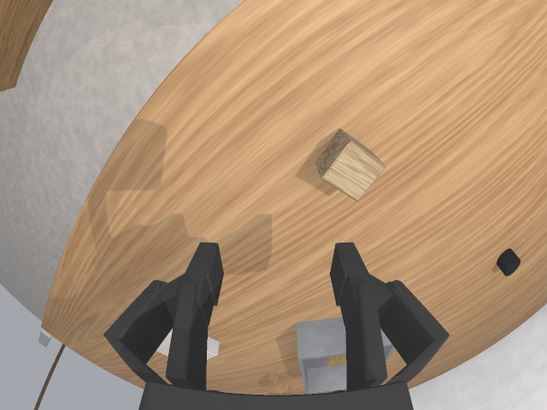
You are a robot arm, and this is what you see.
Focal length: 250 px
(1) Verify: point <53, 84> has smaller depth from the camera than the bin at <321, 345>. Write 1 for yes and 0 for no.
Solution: 0
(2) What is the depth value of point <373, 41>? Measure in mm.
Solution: Around 144 mm.
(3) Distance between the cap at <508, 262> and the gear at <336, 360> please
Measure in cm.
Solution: Around 31.0 cm.
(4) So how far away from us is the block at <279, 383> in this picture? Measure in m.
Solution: Around 0.400 m.
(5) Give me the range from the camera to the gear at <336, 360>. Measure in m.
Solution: Around 0.340 m.
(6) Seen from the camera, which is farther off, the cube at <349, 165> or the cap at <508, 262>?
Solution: The cap.
